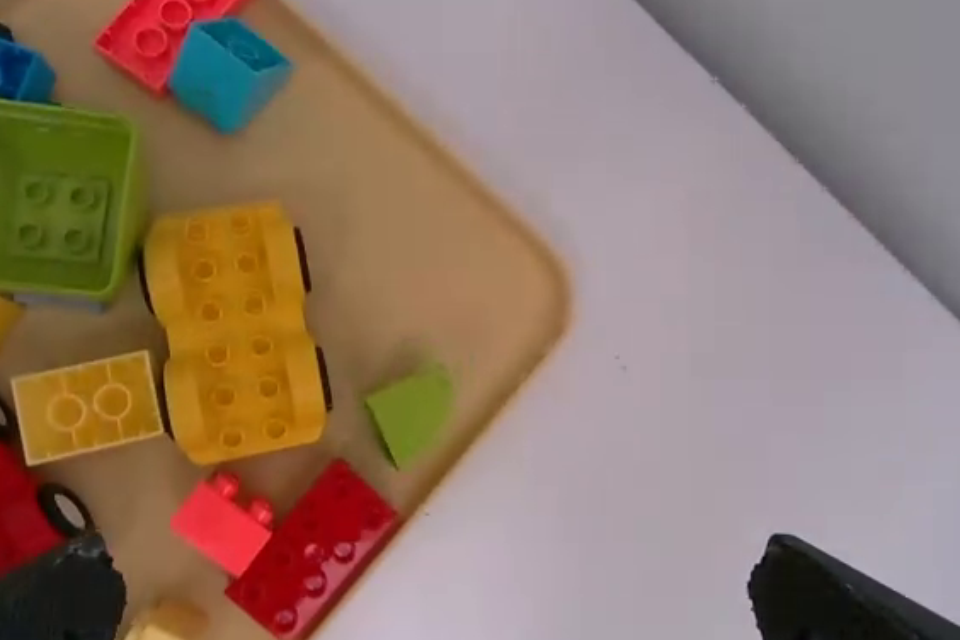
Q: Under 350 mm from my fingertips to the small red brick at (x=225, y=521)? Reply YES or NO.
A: YES.
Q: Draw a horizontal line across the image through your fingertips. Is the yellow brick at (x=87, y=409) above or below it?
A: The yellow brick at (x=87, y=409) appears above the fingertips in the image.
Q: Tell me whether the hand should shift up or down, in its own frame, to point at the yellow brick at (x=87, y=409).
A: Move down.
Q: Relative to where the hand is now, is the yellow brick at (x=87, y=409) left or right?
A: I'd say left.
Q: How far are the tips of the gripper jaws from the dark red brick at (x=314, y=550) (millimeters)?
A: About 171 mm straight-line.
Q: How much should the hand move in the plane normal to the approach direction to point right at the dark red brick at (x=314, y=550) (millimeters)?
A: Go 45 mm left and 114 mm down.
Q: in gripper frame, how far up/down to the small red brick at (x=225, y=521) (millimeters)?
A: Go 93 mm down.
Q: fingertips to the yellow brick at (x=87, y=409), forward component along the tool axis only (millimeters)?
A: 135 mm or so.
